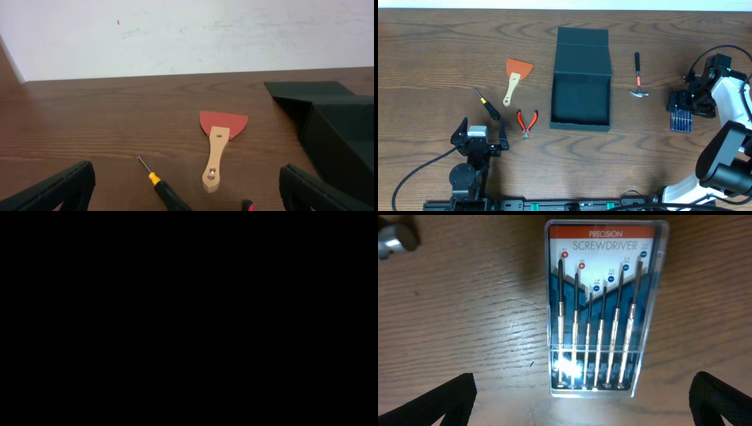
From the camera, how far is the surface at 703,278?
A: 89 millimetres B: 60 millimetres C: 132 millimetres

C

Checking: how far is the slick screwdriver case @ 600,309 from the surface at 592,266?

31 millimetres

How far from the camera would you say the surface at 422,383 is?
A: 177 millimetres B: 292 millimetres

A

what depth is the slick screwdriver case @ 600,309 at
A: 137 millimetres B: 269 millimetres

A

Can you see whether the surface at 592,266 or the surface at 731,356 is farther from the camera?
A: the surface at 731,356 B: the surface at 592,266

A

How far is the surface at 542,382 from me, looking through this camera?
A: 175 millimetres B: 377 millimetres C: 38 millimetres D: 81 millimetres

A

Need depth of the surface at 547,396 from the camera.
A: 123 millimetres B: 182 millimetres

B

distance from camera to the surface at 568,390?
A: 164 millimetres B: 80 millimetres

A

